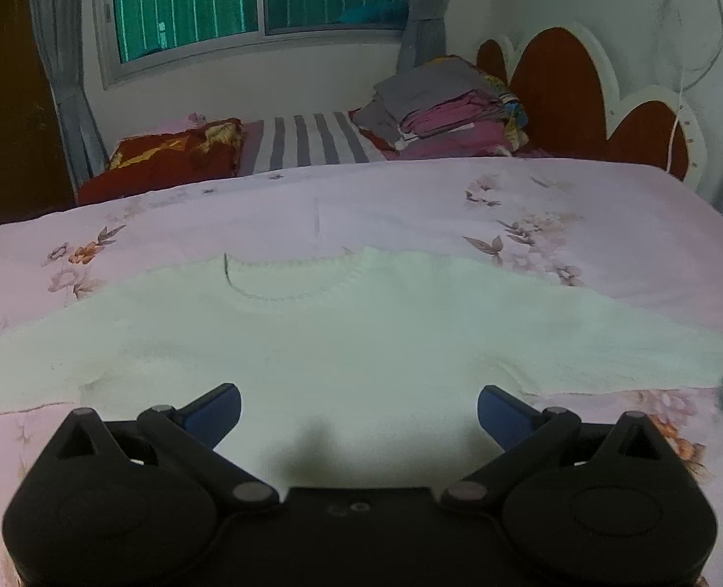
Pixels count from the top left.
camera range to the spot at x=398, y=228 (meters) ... 0.415
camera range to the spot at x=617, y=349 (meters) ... 0.281
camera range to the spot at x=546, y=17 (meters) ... 1.028
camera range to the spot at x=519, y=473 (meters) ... 0.064
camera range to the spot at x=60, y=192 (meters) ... 1.432
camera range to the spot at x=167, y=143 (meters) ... 1.207
